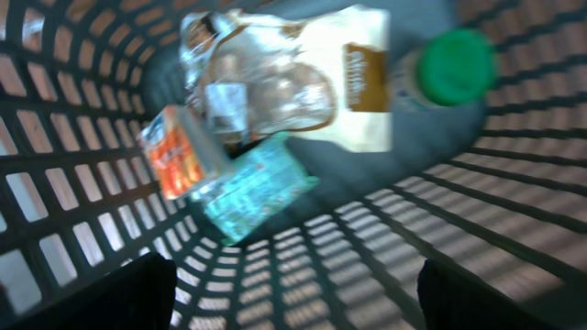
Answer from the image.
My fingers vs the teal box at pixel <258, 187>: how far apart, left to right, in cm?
Left: 3.9 cm
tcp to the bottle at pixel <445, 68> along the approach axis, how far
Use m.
About 0.208 m
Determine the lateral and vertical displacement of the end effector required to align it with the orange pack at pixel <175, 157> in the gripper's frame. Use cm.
Left: 10.5 cm, down: 3.6 cm
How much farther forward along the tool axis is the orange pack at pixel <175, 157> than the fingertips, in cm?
About 16.7 cm
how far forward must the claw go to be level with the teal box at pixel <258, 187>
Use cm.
About 20.4 cm
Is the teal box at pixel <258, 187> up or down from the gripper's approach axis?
Down
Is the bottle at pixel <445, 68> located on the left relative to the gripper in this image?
No
